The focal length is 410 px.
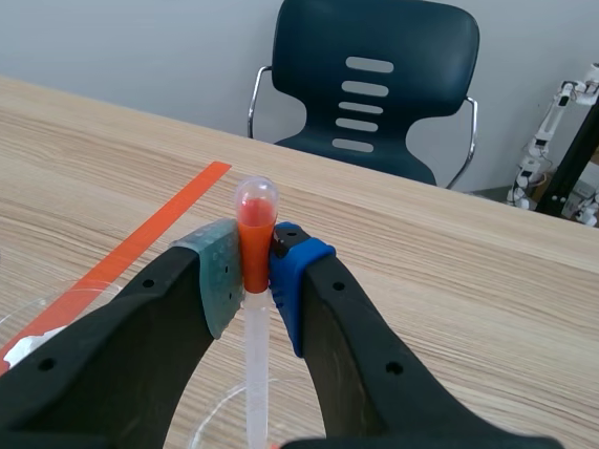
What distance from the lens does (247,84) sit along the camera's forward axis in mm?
1070

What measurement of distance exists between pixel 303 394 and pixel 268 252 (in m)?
0.137

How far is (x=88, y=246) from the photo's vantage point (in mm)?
295

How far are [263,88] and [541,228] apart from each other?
2.824ft

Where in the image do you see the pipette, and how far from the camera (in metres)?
(255, 213), 0.108 metres

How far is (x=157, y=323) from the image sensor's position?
0.260 ft

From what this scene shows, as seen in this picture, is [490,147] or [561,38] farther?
[490,147]

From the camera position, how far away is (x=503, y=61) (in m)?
1.301

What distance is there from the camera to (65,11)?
0.866 metres

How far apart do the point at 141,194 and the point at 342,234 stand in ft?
0.574

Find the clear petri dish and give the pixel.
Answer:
(209,442)

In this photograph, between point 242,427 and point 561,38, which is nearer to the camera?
point 242,427

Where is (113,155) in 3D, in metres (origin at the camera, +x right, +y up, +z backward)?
(-0.180, 0.067, -0.396)

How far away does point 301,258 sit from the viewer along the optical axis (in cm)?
9.6

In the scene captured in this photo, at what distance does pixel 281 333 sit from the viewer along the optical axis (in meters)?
0.253

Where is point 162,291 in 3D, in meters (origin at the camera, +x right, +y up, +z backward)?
(-0.027, -0.013, -0.081)

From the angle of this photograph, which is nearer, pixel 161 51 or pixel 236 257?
pixel 236 257

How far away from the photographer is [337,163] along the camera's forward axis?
43.1 cm

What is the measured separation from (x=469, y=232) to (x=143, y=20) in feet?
2.886
